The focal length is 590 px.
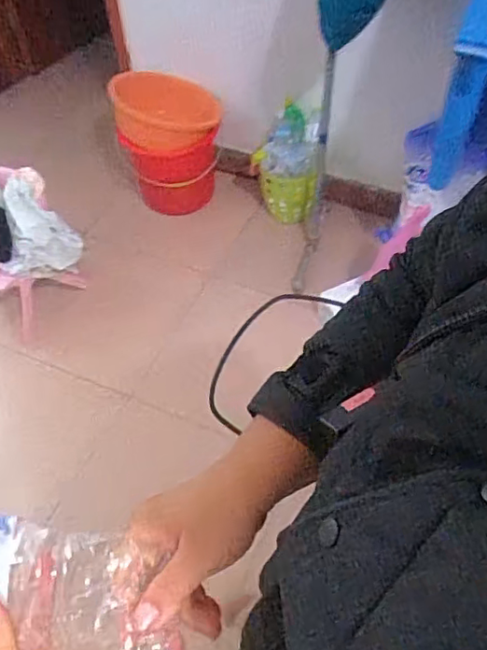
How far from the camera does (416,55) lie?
168.4 centimetres

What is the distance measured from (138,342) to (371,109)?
104.7 cm

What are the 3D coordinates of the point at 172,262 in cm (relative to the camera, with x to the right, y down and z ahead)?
(-24.5, -21.5, 203.9)

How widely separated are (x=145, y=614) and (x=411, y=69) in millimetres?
1747

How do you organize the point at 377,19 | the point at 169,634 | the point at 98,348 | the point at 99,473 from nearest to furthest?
the point at 169,634 < the point at 377,19 < the point at 99,473 < the point at 98,348

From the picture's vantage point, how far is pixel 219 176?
220.8cm

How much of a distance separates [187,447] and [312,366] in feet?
4.325

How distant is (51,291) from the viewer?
188.7 cm

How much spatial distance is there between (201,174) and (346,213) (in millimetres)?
549

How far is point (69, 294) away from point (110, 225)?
0.294 meters

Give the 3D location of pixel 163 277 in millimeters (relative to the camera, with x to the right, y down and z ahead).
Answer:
(-269, -160, 2001)

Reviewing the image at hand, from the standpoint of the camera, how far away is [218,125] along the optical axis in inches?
82.58

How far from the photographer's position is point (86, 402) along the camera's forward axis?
5.945ft

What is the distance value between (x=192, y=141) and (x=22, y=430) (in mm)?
1067

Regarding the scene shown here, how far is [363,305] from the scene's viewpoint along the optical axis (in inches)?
17.79

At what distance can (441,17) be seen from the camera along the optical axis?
1.605 meters

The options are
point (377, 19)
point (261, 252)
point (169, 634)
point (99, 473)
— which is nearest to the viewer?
point (169, 634)

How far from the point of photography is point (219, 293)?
2042 millimetres

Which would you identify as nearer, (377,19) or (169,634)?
(169,634)

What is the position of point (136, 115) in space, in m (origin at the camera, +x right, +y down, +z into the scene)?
(-0.324, -0.638, 1.790)

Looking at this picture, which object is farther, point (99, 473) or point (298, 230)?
point (298, 230)

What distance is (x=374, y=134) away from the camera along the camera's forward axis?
1.976 meters

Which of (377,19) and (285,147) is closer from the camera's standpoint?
(377,19)
